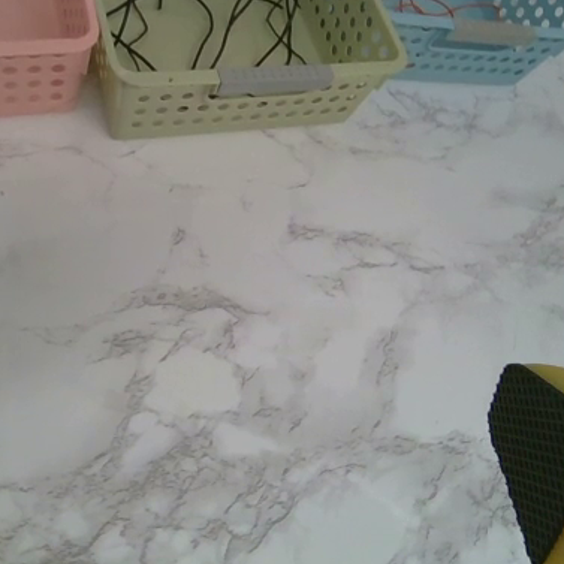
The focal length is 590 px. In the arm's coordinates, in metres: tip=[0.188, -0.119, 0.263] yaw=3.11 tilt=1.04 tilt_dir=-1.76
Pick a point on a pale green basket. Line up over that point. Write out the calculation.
Pale green basket: pixel (344, 35)
Going straight down, the gripper lands at: (84, 486)
Gap right in the picture ≈ 0.166 m
Gap up in the picture ≈ 0.331 m
Picture right, in the arm's axes = (cos(yaw), sin(yaw)) = (cos(3.11), sin(3.11)) = (-1.000, 0.032)
Picture up, in the arm's axes = (-sin(yaw), cos(yaw)) = (-0.032, -1.000)
Move = gap right * picture right + gap up * picture up = 0.166 * (-1.000, 0.032) + 0.331 * (-0.032, -1.000) = (-0.177, -0.326) m
Goal = tip + move = (0.188, -0.119) + (-0.177, -0.326) = (0.011, -0.445) m
Distance to move = sqrt((-0.177)^2 + (-0.326)^2) = 0.371 m
Lined up before the move (within 0.02 m)? 0.371 >= 0.02, so no
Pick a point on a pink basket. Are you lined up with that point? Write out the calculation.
Pink basket: pixel (32, 23)
Going straight down, the gripper lands at: (84, 486)
Gap right in the picture ≈ -0.076 m
Gap up in the picture ≈ 0.315 m
Picture right, in the arm's axes = (cos(yaw), sin(yaw)) = (cos(3.11), sin(3.11)) = (-1.000, 0.032)
Picture up, in the arm's axes = (-sin(yaw), cos(yaw)) = (-0.032, -1.000)
Move = gap right * picture right + gap up * picture up = -0.076 * (-1.000, 0.032) + 0.315 * (-0.032, -1.000) = (0.066, -0.317) m
Goal = tip + move = (0.188, -0.119) + (0.066, -0.317) = (0.254, -0.436) m
Distance to move = sqrt(0.066^2 + (-0.317)^2) = 0.324 m
Lined up (within 0.02 m)? 0.324 >= 0.02, so no
